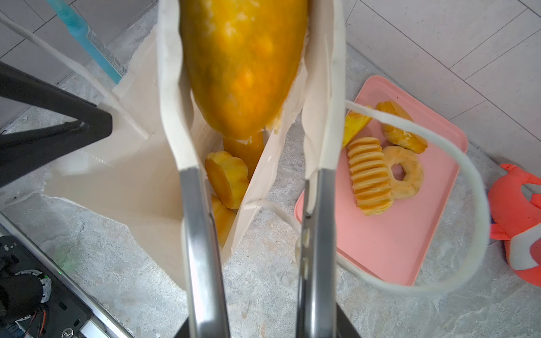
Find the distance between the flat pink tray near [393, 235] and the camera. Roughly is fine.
41 cm
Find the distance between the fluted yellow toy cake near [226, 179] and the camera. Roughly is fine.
29 cm
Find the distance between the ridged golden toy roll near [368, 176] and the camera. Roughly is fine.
39 cm
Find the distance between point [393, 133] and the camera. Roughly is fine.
42 cm
